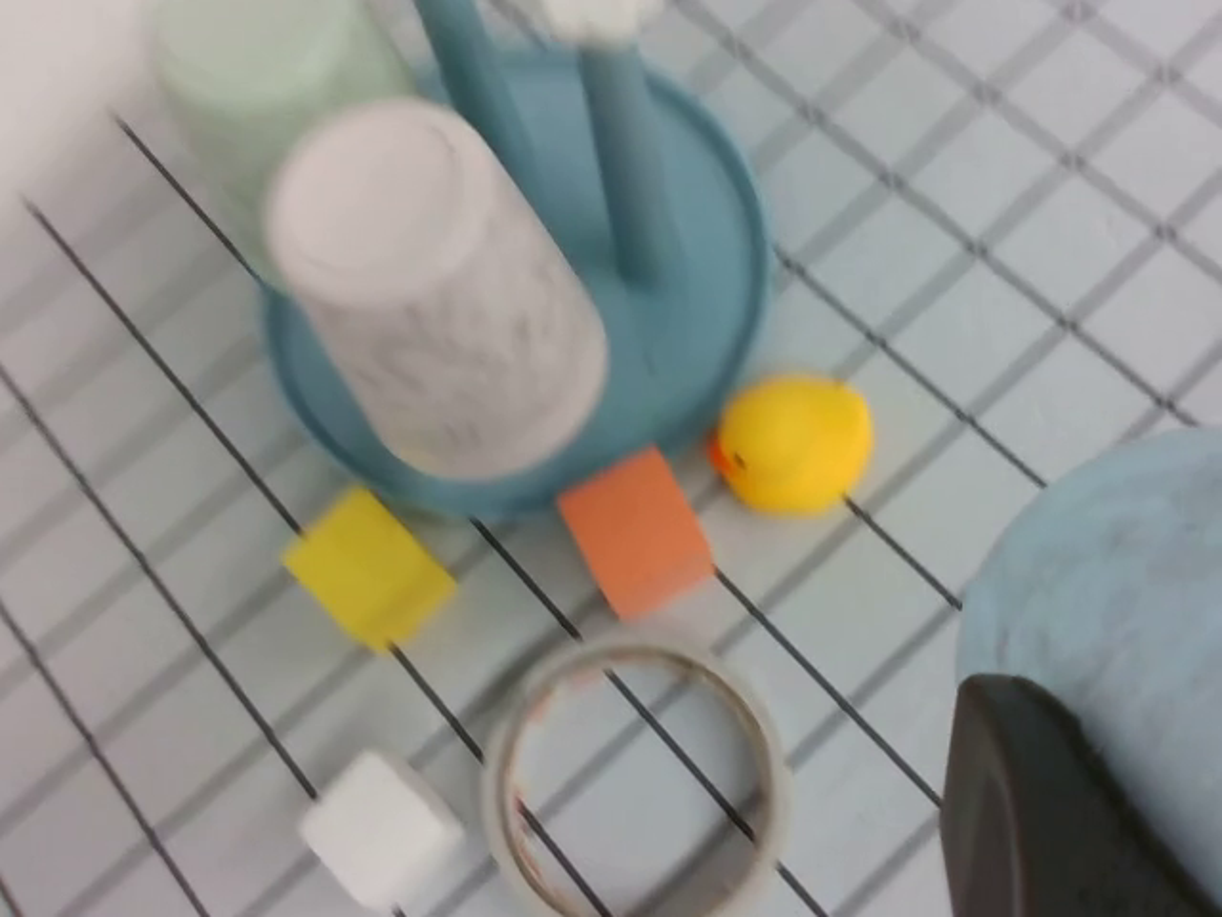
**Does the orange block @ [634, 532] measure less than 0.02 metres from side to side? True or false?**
false

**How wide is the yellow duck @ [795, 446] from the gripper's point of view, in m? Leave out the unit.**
0.051

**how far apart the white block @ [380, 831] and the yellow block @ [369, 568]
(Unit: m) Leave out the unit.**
0.082

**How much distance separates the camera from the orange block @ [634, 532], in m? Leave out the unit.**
0.366

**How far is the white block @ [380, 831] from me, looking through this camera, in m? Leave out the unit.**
0.353

